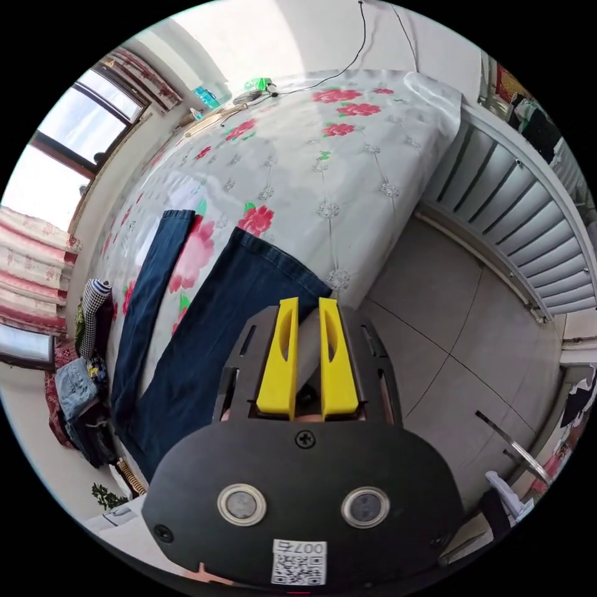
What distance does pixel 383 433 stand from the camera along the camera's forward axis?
44 mm

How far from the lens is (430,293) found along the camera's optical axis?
0.948m

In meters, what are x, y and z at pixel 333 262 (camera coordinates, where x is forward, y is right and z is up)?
(0.285, 0.056, 0.070)

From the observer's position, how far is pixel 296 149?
35.5cm

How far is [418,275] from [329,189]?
0.991 meters

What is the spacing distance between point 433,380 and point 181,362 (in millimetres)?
1295

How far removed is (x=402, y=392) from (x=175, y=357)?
46.72 inches

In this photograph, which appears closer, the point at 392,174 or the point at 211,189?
the point at 392,174

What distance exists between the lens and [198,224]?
0.414m

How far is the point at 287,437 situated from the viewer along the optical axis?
4.5 centimetres

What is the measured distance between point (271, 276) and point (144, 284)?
19.52 inches

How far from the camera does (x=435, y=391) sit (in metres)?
0.845

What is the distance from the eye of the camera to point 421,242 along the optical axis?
0.992m

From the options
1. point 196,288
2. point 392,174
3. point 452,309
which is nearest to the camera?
point 392,174

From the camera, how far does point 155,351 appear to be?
15.96 inches

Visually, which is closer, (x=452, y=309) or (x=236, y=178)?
(x=236, y=178)

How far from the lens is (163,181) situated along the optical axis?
0.631 m

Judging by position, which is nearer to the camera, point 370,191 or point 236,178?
point 370,191

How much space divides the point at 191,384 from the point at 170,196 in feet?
2.430

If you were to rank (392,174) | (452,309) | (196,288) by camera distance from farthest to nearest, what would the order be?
(452,309), (196,288), (392,174)

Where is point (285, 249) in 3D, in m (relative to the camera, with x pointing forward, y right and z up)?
(0.312, -0.026, 0.100)

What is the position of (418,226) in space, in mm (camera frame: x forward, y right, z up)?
(1003, 846, 549)

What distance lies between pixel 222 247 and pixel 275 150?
32.6 centimetres
